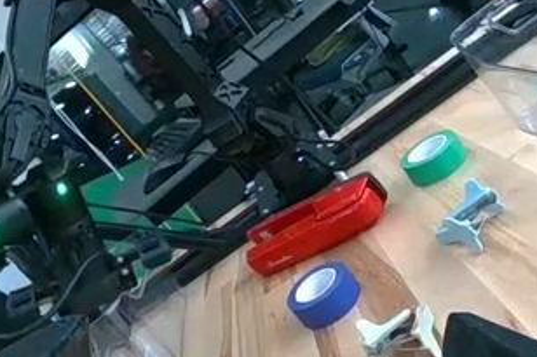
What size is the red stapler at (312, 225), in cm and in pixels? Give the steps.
Real size ~ 16.9 cm
Endpoints: (247, 257), (385, 191)
Size in the image = sqrt((385 - 247)**2 + (257 - 191)**2) = 153 px
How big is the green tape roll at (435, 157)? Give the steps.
Real size ~ 5.9 cm
Endpoints: (408, 176), (460, 141)
Size in the image = sqrt((460 - 408)**2 + (176 - 141)**2) = 63 px
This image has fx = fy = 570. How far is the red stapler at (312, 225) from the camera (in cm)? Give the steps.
Distance = focal length * real size / size in the image = 570 * 16.9 / 153 = 63.0 cm
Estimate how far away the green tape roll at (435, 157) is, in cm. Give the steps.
Distance = focal length * real size / size in the image = 570 * 5.9 / 63 = 53.4 cm
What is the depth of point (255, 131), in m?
0.724
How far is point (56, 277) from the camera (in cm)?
55.5
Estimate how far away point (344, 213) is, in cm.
57.5
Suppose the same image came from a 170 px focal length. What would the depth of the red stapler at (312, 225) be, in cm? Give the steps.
Distance = focal length * real size / size in the image = 170 * 16.9 / 153 = 18.8 cm
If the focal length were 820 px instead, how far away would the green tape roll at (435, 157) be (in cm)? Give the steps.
Distance = focal length * real size / size in the image = 820 * 5.9 / 63 = 76.8 cm
